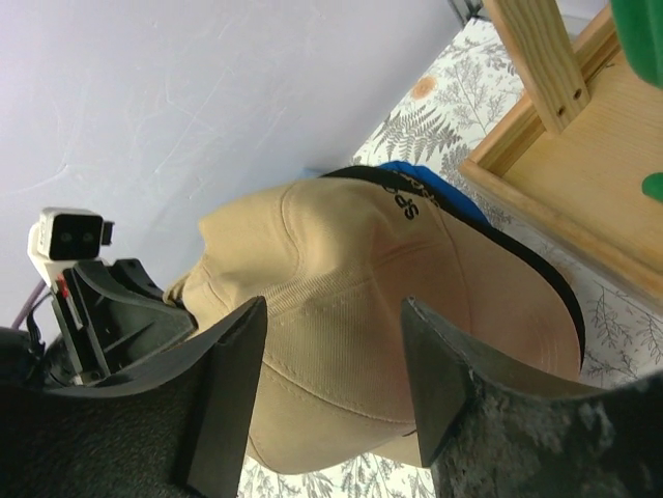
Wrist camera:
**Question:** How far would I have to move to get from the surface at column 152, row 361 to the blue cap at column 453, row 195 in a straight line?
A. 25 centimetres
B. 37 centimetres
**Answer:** A

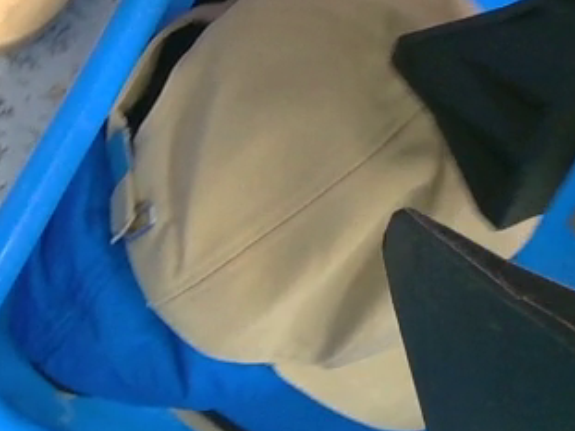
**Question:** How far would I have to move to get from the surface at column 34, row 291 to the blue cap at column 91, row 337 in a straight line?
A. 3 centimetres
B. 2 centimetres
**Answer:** A

